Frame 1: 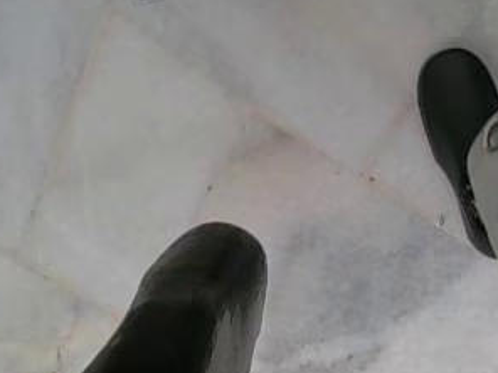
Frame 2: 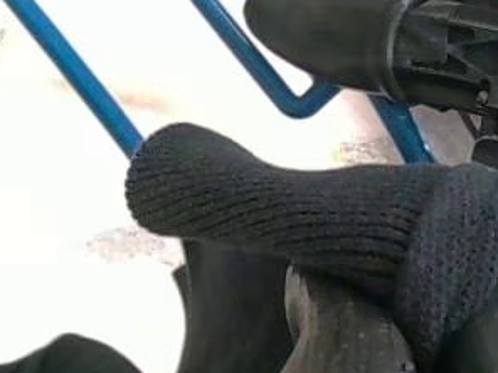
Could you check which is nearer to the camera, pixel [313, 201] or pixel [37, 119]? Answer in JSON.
{"value": "pixel [313, 201]"}
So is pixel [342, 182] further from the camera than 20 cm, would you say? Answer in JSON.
{"value": false}
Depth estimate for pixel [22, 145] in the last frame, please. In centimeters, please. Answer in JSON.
{"value_cm": 86.1}
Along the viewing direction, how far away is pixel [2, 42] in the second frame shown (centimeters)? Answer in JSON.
{"value_cm": 90.7}
